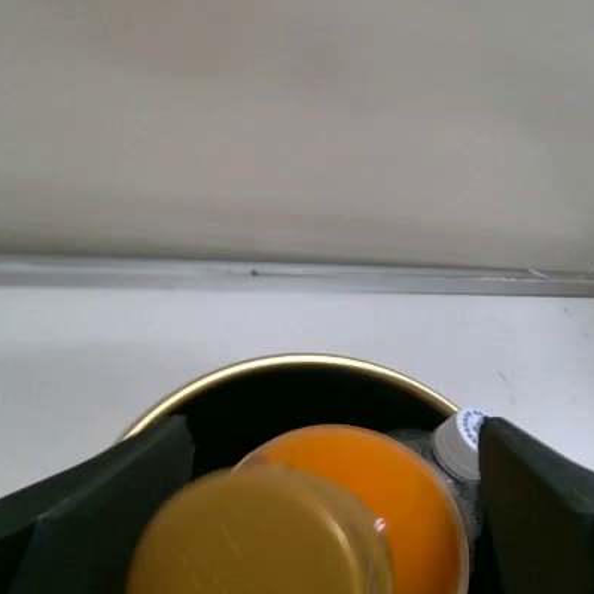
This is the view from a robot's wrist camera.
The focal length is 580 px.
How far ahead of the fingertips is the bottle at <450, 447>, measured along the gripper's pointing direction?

About 5.3 centimetres.

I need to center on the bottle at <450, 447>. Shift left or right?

Right.

